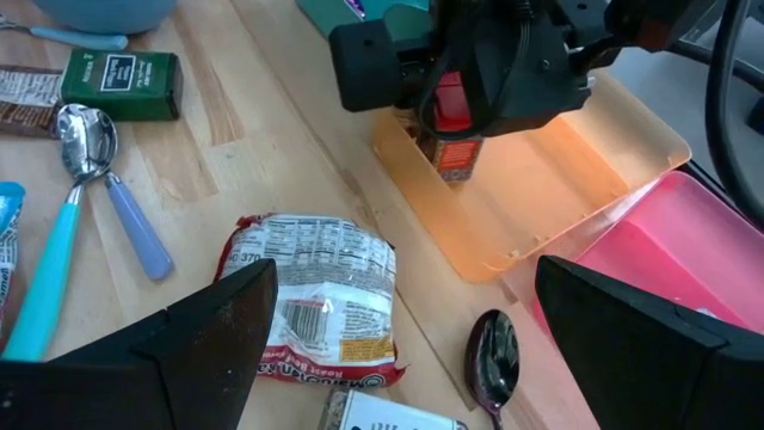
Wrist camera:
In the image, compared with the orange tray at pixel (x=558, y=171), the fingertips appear lower.
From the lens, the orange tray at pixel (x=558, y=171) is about 405 mm away.
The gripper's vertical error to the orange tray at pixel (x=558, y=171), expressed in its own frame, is 47 mm down.
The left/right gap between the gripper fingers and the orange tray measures 173 mm right.
